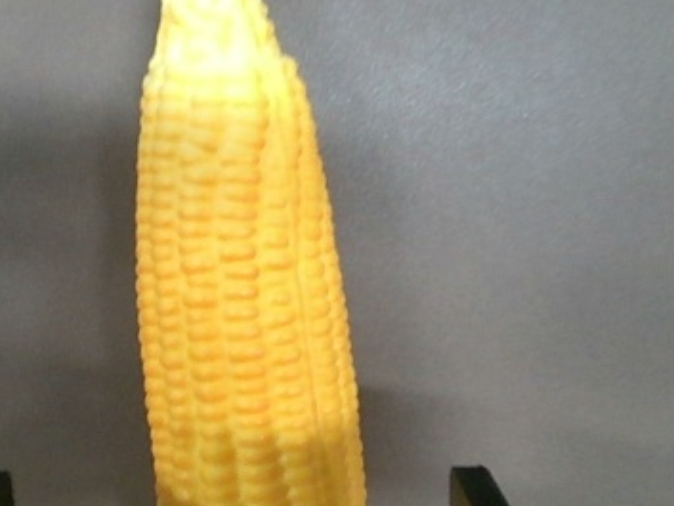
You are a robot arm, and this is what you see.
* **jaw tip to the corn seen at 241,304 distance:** 1.8 in
